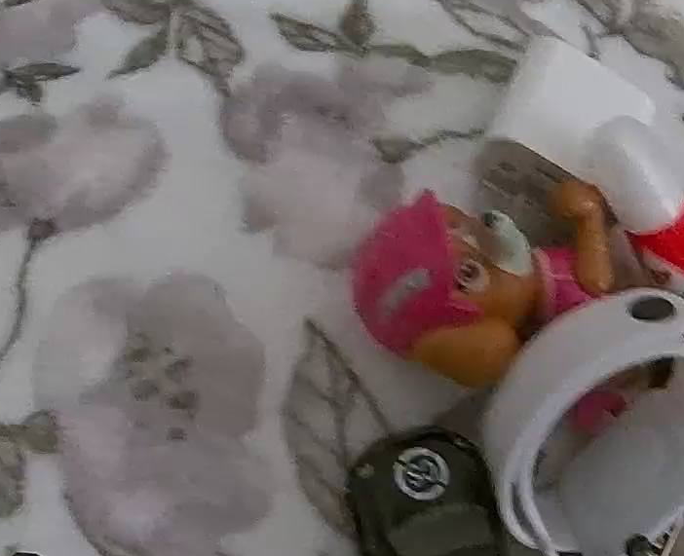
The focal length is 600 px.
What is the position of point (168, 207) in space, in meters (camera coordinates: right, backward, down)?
(-0.047, -0.160, -0.020)

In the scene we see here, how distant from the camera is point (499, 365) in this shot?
0.405 ft

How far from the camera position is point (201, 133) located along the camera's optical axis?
168 millimetres

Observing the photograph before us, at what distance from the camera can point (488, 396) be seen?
149mm

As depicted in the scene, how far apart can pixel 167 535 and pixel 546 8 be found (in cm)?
21.0

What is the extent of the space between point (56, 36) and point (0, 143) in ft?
0.138

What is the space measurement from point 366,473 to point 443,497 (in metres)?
0.018

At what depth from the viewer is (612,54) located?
191 millimetres

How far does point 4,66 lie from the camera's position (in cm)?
17.4

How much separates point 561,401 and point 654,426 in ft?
0.116

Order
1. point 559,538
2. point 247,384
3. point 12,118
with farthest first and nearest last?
point 12,118
point 247,384
point 559,538

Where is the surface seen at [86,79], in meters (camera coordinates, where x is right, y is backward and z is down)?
(-0.079, -0.173, -0.067)

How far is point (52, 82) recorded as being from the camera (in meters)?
0.173

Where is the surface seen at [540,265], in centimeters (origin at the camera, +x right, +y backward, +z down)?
(4.6, -13.4, -0.4)

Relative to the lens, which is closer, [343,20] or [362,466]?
[362,466]

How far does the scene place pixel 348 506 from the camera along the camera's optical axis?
0.137m

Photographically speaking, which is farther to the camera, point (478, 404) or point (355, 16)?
point (355, 16)

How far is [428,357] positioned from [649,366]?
5.9 cm

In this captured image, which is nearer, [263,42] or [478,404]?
[478,404]

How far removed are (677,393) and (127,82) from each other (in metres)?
0.175

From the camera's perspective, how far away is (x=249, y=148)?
0.549 feet

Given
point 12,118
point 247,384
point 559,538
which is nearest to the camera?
point 559,538

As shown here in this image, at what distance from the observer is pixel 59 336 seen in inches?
5.77
